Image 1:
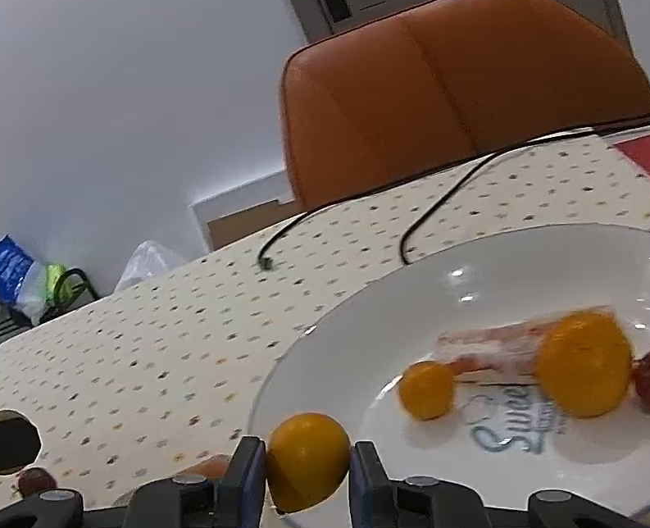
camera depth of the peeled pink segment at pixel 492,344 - 26 cm
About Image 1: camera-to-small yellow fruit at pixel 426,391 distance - 26 cm
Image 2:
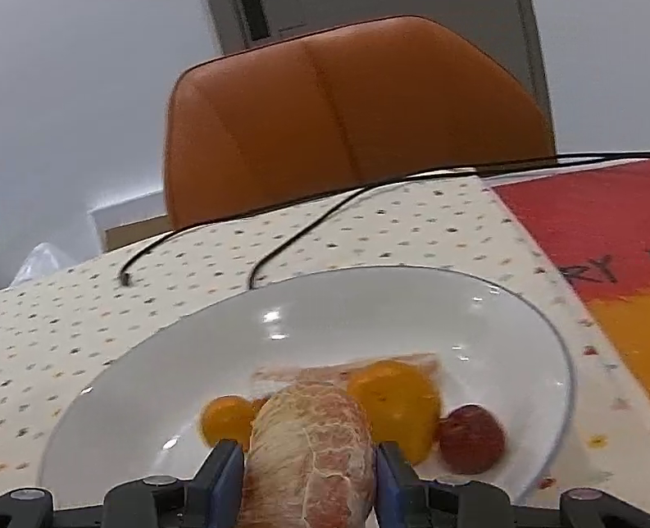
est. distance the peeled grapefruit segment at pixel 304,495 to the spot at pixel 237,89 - 63 cm
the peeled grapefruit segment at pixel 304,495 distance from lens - 11 cm
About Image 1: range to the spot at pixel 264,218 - 183 cm
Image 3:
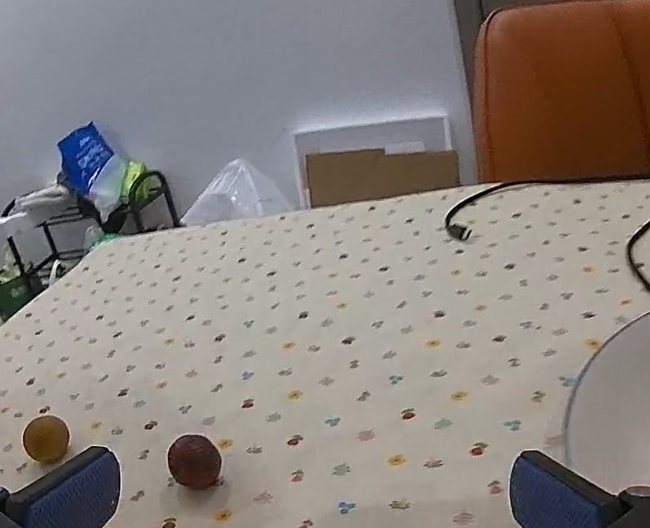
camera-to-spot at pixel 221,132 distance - 188 cm
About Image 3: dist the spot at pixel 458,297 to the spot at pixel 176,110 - 168 cm
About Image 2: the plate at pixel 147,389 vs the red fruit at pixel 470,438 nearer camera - The red fruit
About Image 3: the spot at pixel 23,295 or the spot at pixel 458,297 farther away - The spot at pixel 23,295
